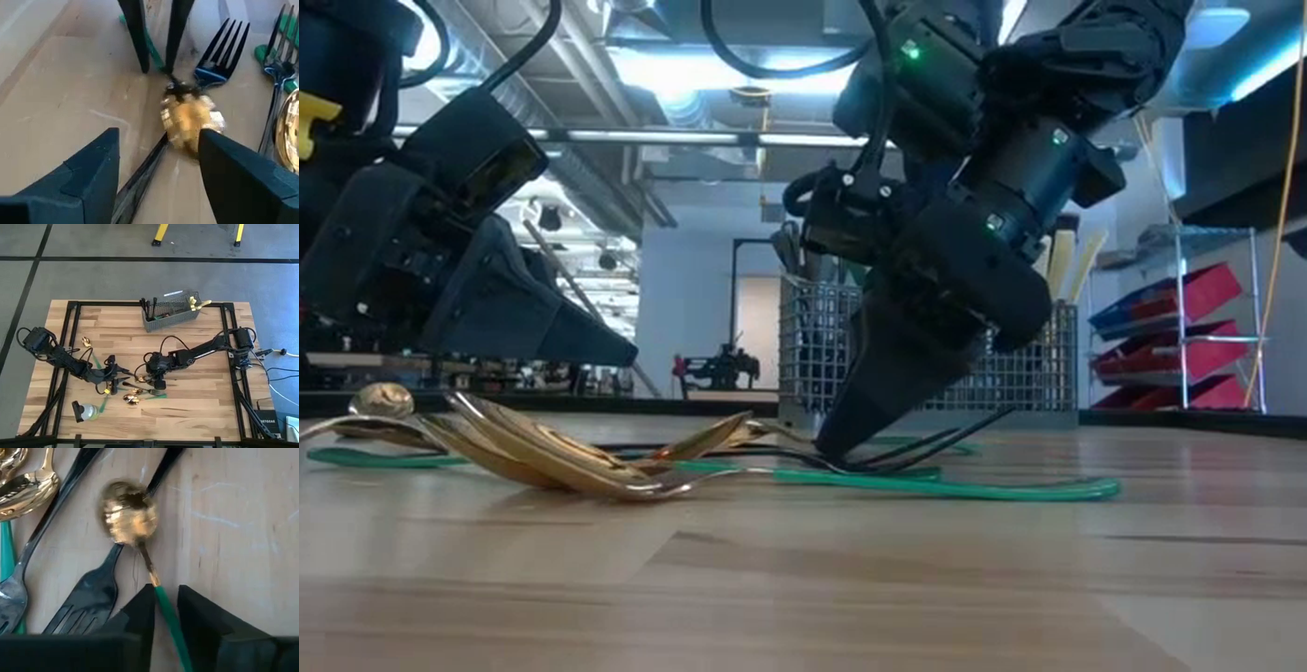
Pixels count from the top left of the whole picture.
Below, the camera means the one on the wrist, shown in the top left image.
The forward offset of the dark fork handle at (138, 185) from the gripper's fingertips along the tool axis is 26 mm.
